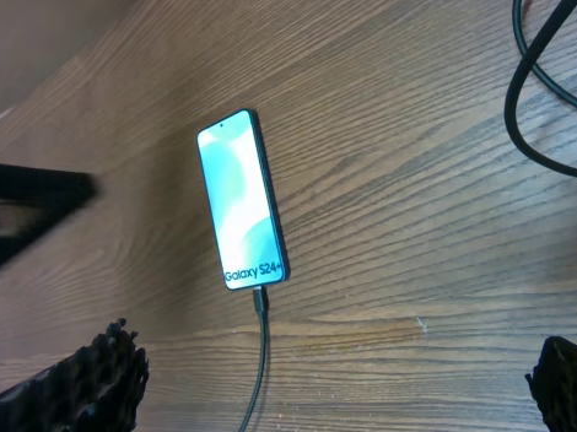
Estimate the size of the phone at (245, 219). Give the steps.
Physical size ~ 15.7 cm
Opposite edges: (225, 118), (258, 285)
Size in pixels = sqrt((258 - 225)**2 + (285 - 118)**2) = 170 px
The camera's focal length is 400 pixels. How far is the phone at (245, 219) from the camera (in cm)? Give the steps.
Distance from the camera = focal length * physical size / size in pixels = 400 * 15.7 / 170 = 36.9 cm
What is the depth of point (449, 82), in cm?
27.6
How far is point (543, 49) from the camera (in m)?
0.24
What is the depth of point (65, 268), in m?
0.54
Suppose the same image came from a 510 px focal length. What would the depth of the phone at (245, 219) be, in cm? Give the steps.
Distance from the camera = focal length * physical size / size in pixels = 510 * 15.7 / 170 = 47.1 cm
